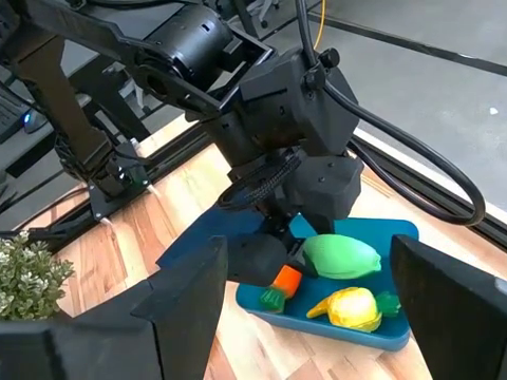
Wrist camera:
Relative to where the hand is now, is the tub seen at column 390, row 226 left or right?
Right.

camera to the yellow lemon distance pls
Looks like 13.5 inches.

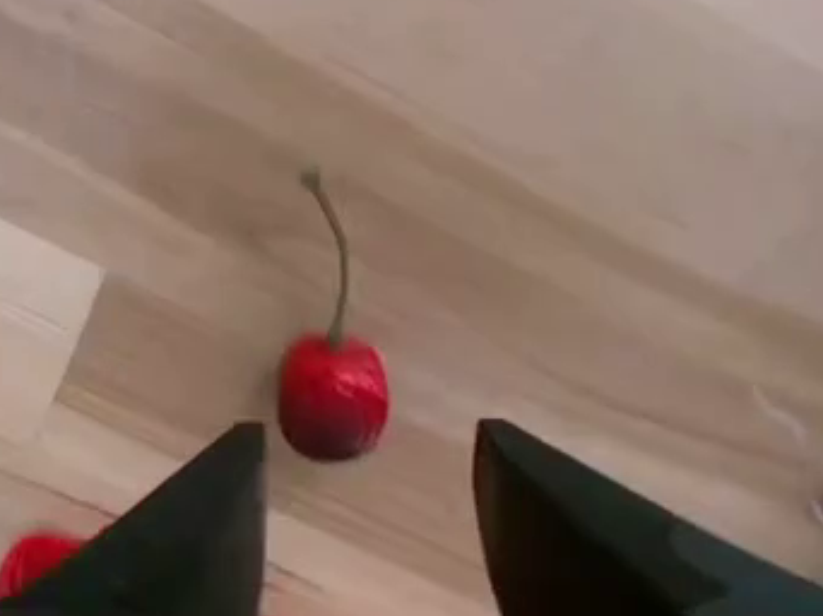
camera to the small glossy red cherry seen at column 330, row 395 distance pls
Looks like 5.4 inches.

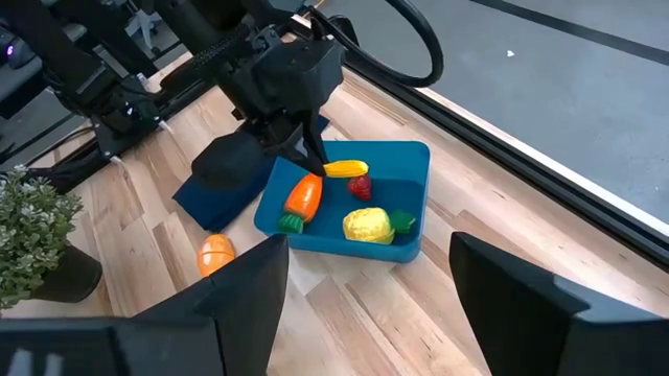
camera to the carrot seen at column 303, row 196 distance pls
Looks like 16.5 inches.

